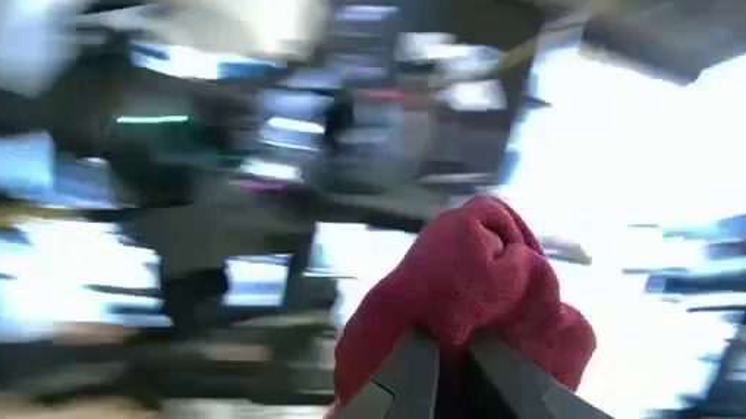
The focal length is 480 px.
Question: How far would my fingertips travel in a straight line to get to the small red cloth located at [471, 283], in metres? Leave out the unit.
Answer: 0.020

